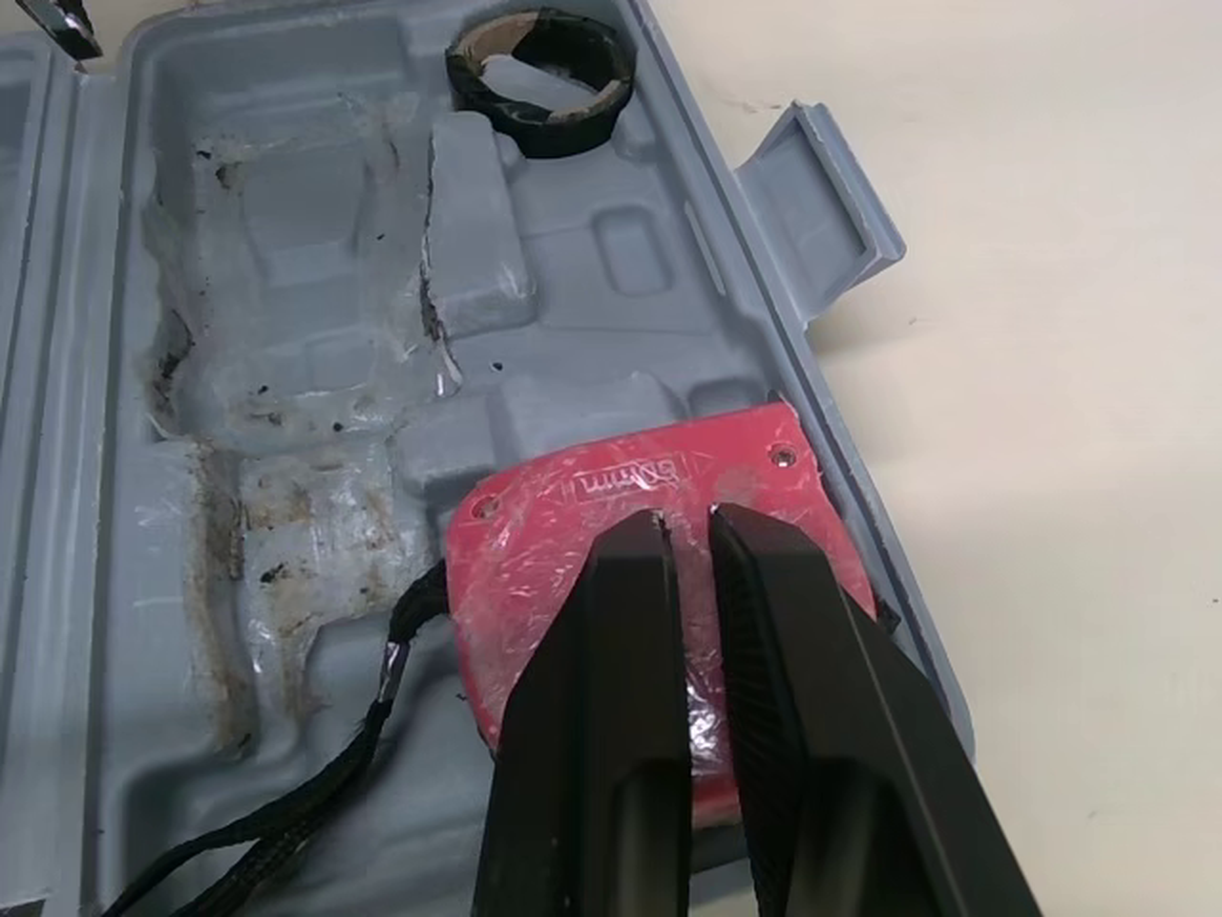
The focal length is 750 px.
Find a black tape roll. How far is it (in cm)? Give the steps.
Location: (548, 39)
Edges: (459, 104), (629, 62)
Size in pixels = √((629 − 459)² + (104 − 62)²) = 175 px
Real size ≈ 4.2 cm
Distance = focal length × real size / size in pixels = 750 × 4.2 / 175 = 18.0 cm
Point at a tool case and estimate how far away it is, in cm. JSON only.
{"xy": [243, 438], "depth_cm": 13.5}
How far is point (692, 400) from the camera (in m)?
0.140
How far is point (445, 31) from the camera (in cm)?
18.6
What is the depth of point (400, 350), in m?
0.145
